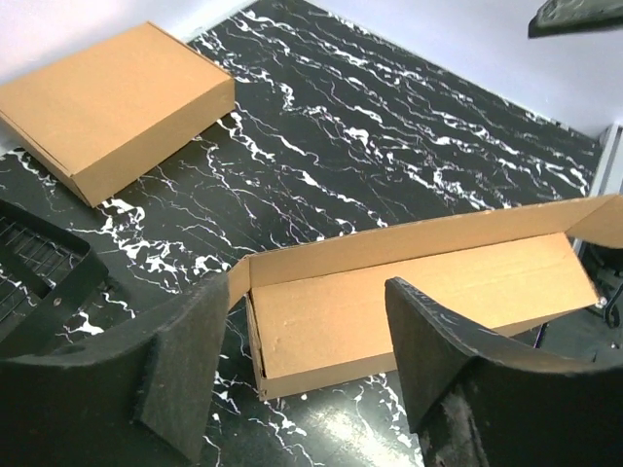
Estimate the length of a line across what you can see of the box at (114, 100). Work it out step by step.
Physical span ≈ 26.2 cm
Edge pixels: (35, 156), (190, 48)
Span in pixels = sqrt((190 - 35)^2 + (156 - 48)^2) = 189 px
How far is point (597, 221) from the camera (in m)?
0.289
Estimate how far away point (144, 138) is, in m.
0.482
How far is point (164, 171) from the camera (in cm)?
52.1
